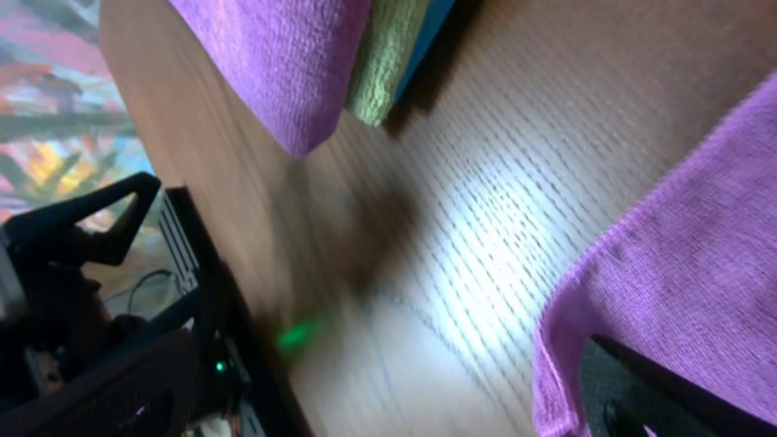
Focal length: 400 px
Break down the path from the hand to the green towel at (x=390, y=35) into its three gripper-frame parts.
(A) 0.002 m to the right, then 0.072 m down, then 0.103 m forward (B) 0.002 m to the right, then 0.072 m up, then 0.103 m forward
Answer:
B
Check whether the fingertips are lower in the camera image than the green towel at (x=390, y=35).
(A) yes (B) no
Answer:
A
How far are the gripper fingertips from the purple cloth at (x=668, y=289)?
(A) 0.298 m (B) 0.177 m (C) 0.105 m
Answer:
C
